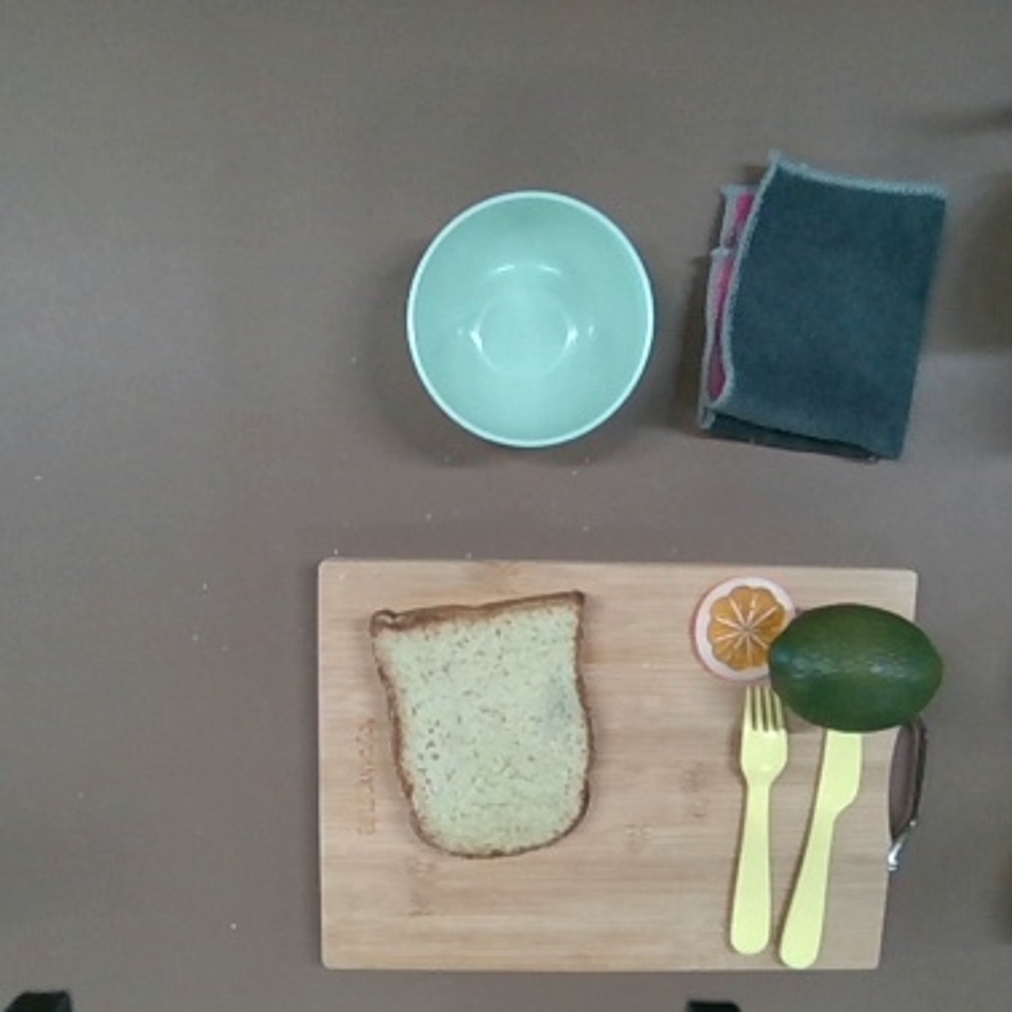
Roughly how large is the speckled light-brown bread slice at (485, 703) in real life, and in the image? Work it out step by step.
True size ~ 13.8 cm
Edge pixels: (475, 607), (501, 854)
Apparent size = sqrt((501 - 475)**2 + (854 - 607)**2) = 248 px
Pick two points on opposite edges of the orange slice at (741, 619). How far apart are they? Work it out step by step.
True size ~ 5.8 cm
Edge pixels: (715, 674), (762, 578)
Apparent size = sqrt((762 - 715)**2 + (674 - 578)**2) = 107 px
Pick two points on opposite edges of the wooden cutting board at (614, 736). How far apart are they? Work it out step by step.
True size ~ 23.7 cm
Edge pixels: (611, 971), (617, 567)
Apparent size = sqrt((617 - 611)**2 + (971 - 567)**2) = 404 px
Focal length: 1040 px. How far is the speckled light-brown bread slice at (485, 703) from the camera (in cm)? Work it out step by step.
Depth = focal length * true size / apparent size = 1040 * 13.8 / 248 = 57.9 cm
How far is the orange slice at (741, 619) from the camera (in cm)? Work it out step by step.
Depth = focal length * true size / apparent size = 1040 * 5.8 / 107 = 56.4 cm
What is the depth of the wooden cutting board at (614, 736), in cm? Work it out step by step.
Depth = focal length * true size / apparent size = 1040 * 23.7 / 404 = 61.0 cm
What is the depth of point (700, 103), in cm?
53.8
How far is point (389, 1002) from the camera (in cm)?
62.1
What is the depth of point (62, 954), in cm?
61.2
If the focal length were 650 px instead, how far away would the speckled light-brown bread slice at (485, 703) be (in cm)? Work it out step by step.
Depth = focal length * true size / apparent size = 650 * 13.8 / 248 = 36.2 cm
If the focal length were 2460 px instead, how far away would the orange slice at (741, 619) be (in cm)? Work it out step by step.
Depth = focal length * true size / apparent size = 2460 * 5.8 / 107 = 133.3 cm
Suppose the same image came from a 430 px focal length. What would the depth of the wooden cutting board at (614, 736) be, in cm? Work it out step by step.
Depth = focal length * true size / apparent size = 430 * 23.7 / 404 = 25.2 cm
